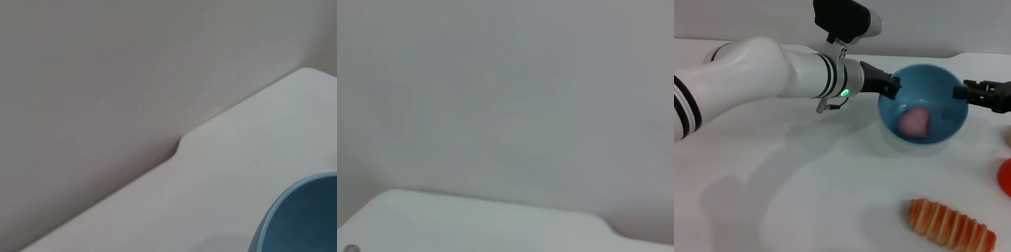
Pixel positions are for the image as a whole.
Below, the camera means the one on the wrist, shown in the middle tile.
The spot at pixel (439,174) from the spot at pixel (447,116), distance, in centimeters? 10.0 cm.
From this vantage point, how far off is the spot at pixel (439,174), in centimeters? 73.8 cm.
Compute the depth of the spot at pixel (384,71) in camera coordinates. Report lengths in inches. 26.3 in.
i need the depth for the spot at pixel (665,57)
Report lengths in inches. 21.0 in.
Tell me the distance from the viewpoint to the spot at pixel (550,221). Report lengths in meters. 0.654 m.
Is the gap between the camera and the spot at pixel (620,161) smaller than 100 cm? Yes.
